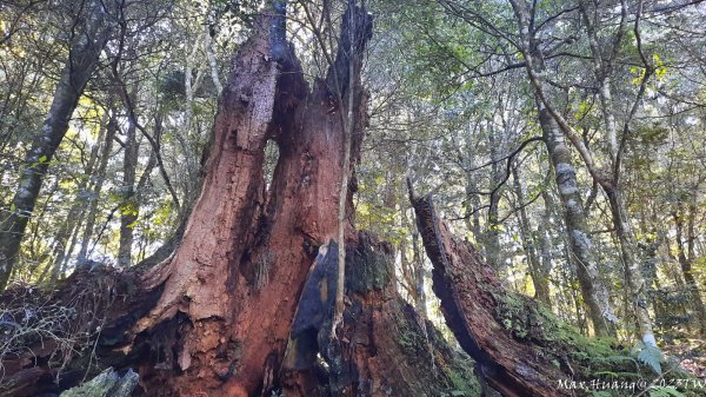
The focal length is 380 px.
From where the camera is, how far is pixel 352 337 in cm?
397

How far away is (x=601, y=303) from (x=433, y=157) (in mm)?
7182

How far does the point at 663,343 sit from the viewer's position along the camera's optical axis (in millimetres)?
7785

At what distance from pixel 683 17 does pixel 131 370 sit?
11.1m

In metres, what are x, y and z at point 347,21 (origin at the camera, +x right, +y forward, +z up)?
(-0.07, 5.43, 2.50)

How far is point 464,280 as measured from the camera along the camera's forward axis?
412 cm

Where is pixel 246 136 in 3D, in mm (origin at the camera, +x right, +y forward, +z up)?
(-1301, 4688, 762)

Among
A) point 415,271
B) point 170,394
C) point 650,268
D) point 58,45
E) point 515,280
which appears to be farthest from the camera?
point 515,280

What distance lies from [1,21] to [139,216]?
4546mm

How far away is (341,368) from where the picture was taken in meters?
3.76

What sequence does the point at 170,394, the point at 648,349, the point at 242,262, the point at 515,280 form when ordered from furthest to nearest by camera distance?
the point at 515,280 > the point at 242,262 > the point at 170,394 > the point at 648,349

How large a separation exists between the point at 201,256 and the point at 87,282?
3.67 feet

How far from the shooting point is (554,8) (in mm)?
8164

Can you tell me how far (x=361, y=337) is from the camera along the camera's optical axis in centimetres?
401

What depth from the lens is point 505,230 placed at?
12125mm

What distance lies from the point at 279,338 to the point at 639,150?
9612mm

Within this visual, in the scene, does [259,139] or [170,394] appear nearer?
[170,394]

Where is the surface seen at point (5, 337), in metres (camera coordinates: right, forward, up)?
(-3.23, 3.56, -1.29)

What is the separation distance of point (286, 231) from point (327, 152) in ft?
3.99

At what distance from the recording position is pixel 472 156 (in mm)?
11734

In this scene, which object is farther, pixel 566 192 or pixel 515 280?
pixel 515 280

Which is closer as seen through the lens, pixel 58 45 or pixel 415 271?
pixel 58 45

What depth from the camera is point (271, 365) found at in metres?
4.20
